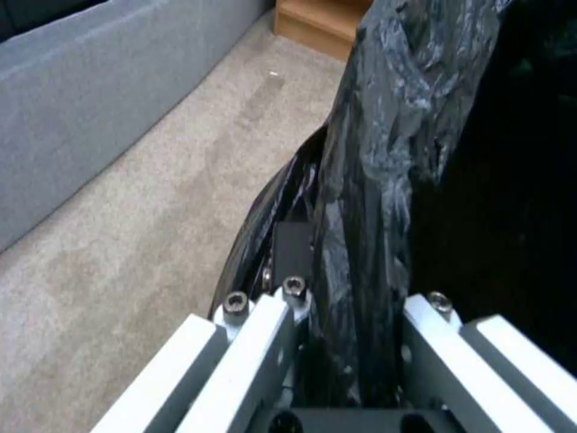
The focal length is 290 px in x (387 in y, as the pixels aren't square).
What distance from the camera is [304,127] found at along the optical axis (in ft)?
2.266

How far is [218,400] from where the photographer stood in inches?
2.59

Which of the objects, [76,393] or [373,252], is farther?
[76,393]

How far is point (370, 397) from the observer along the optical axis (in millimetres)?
86

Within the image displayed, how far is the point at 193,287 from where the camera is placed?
424 mm

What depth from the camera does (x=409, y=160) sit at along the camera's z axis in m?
0.087

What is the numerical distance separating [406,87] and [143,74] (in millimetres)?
555

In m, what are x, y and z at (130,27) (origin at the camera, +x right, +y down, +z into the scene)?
(-0.257, -0.231, 0.476)

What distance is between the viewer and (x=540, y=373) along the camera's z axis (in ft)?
0.223

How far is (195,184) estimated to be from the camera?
1.748 feet

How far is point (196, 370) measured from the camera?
0.248ft

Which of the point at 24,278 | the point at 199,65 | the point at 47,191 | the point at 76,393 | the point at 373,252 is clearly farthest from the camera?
the point at 199,65

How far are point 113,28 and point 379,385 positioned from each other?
1.752 ft

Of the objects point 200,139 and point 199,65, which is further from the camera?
point 199,65

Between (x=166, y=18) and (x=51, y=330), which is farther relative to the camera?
(x=166, y=18)

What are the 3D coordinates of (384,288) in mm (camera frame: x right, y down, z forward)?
(28, 15, 83)

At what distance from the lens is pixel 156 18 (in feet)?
1.711

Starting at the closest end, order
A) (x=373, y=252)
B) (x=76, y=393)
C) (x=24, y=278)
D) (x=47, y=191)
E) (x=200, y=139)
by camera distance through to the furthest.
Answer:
1. (x=373, y=252)
2. (x=76, y=393)
3. (x=24, y=278)
4. (x=47, y=191)
5. (x=200, y=139)

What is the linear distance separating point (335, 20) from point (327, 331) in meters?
0.962

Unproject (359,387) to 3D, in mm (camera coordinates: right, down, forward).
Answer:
(22, 38, 86)

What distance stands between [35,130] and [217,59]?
455 mm

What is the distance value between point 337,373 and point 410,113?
0.207 ft

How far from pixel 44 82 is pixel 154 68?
198 mm
